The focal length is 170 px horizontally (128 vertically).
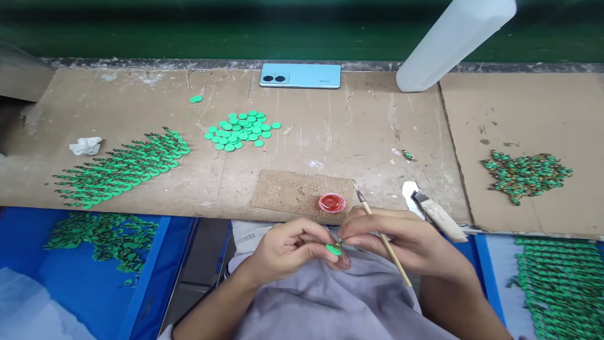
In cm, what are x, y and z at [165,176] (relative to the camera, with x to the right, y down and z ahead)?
(-24.6, 1.5, 29.5)

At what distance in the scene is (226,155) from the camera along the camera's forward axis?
308 mm

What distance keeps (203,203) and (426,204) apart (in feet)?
1.192

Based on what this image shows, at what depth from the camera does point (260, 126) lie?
32.3 centimetres

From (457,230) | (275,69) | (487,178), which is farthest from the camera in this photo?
(275,69)

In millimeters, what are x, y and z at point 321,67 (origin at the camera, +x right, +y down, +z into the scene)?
(40, -281, 360)

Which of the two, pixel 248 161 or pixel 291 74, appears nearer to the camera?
pixel 248 161

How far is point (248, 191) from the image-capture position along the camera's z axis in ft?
0.964

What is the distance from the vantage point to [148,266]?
34.9cm

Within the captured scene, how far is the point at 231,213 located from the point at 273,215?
0.230 feet

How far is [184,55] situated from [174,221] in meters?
0.508

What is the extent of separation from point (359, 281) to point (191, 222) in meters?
0.440

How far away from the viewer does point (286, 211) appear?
0.937ft

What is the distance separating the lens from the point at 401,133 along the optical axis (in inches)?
13.18

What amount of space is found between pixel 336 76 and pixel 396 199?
327 mm

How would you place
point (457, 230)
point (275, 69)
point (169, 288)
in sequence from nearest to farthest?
point (457, 230) → point (275, 69) → point (169, 288)

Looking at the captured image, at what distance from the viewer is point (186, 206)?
28.2 centimetres

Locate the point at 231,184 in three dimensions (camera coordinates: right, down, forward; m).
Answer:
(-0.124, 0.034, 0.295)

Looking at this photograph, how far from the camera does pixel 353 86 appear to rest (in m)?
0.356

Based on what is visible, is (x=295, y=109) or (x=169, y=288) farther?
(x=169, y=288)

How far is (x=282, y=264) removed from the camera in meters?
0.189

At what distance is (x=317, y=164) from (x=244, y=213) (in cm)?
16.5

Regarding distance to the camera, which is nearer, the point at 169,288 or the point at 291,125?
the point at 291,125
